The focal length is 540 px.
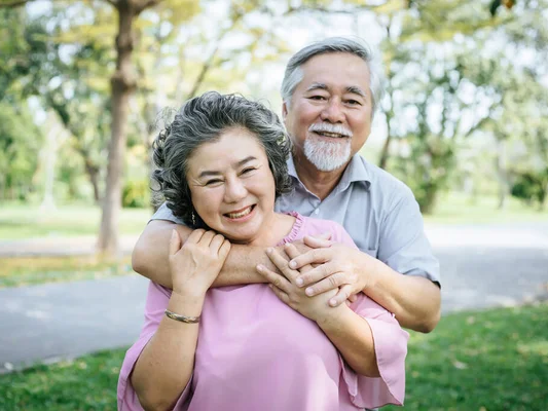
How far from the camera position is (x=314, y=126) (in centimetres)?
234

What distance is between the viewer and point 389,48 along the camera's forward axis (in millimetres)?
18881

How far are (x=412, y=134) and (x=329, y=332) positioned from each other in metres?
25.0

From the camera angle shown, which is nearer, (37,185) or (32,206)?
(32,206)

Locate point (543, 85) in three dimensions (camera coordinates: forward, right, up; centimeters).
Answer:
(2467, 1238, 550)

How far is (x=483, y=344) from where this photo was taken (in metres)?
5.84

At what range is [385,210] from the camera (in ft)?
7.66

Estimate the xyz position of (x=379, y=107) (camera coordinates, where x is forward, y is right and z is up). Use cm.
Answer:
(254, 50, 46)

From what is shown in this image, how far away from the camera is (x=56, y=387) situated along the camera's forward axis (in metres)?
4.45

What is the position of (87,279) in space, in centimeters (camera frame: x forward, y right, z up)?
(862, -296, -119)

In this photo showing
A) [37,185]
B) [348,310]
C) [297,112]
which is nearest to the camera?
[348,310]

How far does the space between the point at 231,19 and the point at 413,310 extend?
416 inches

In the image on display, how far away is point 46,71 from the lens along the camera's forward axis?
19.3m

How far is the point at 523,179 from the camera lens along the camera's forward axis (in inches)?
1348

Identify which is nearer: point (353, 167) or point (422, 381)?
point (353, 167)

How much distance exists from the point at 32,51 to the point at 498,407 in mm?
18608

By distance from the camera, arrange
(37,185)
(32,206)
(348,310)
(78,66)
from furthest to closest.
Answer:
(37,185) > (32,206) > (78,66) > (348,310)

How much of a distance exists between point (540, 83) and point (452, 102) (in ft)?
12.9

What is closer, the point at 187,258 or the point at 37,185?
the point at 187,258

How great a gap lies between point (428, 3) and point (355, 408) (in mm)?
8978

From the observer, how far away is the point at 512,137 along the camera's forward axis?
26.3 meters

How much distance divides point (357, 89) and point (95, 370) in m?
3.77

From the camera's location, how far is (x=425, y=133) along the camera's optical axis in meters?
25.5
